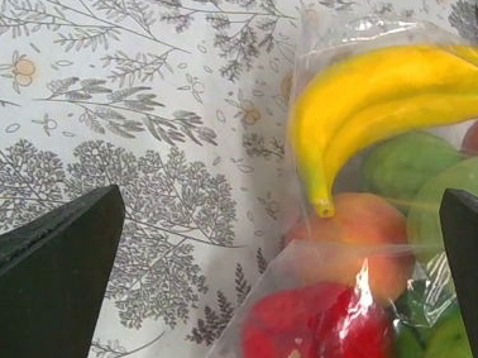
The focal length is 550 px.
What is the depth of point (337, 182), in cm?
34.8
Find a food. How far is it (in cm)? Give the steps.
Location: (368, 224)
Endpoints: (292, 227), (412, 257)
Span in pixels = √((412 − 292)² + (257 − 227)²) = 124 px
Actual span ≈ 7.1 cm
Depth = focal length × actual span ÷ span in pixels = 550 × 7.1 ÷ 124 = 31.5 cm
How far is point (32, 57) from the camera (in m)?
0.316
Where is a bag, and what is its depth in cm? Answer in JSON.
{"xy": [420, 120], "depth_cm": 36.4}
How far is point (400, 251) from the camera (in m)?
0.307
